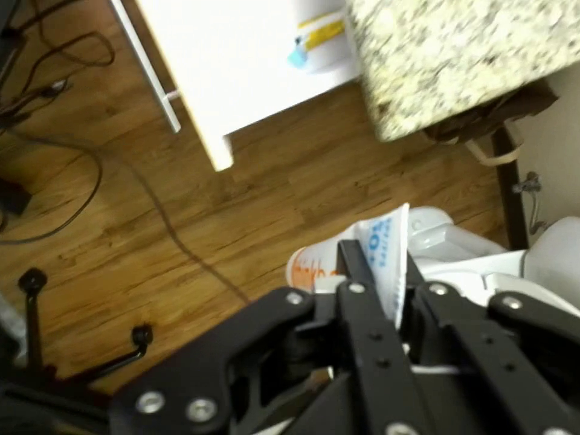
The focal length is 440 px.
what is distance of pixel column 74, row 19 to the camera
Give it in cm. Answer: Maybe 112.1 cm.
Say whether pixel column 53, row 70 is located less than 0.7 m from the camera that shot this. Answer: no
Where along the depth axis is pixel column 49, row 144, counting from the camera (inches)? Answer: The depth is 48.8 in.
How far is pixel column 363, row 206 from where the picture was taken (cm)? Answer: About 146.8 cm from the camera.
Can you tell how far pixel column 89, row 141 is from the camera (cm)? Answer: The camera is 125.1 cm from pixel column 89, row 141.
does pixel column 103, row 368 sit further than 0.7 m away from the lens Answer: yes
